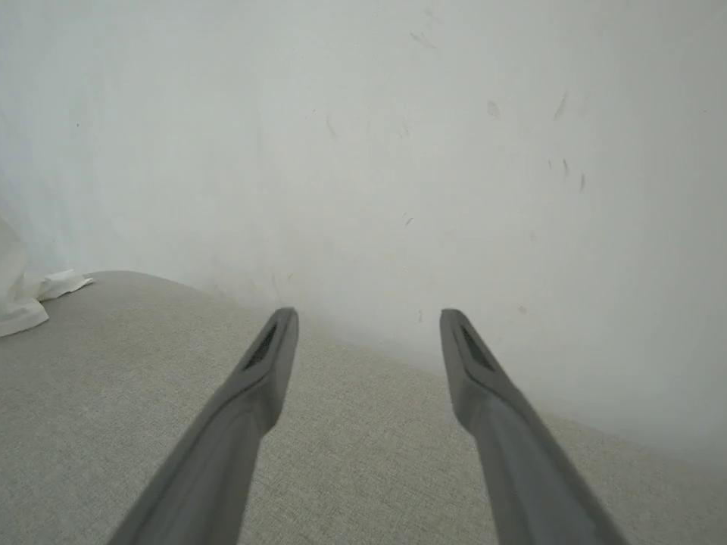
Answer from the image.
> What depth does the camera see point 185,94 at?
About 56.6 centimetres
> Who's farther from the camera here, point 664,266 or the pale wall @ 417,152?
The pale wall @ 417,152
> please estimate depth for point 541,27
About 31.4 centimetres
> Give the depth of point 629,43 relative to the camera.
About 28.7 centimetres
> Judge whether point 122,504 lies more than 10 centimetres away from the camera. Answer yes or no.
Yes
